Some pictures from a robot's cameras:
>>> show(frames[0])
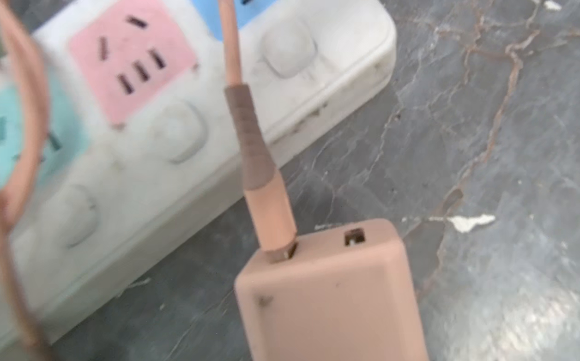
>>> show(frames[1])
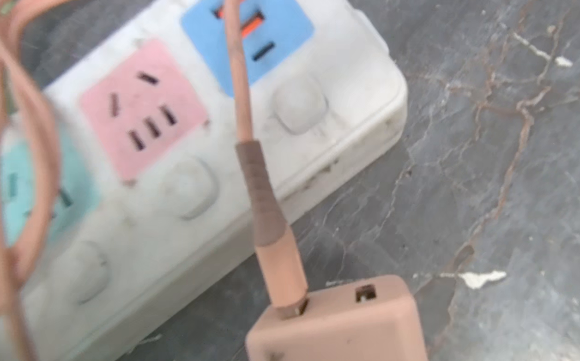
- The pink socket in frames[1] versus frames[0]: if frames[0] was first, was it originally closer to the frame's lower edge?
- No.
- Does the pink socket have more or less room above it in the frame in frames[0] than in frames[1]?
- Less.
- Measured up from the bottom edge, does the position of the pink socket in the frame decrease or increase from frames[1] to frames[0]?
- Increase.
